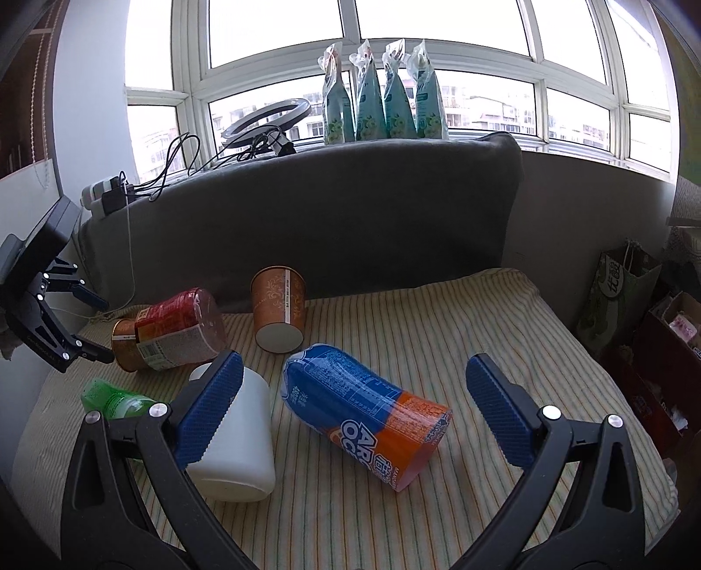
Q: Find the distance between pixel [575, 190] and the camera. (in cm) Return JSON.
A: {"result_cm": 32.9}
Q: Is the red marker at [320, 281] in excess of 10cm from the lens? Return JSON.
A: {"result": null}
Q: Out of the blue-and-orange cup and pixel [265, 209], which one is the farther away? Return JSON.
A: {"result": "pixel [265, 209]"}
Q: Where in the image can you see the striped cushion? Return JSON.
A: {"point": [504, 351]}
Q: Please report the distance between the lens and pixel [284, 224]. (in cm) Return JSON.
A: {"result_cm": 35.3}
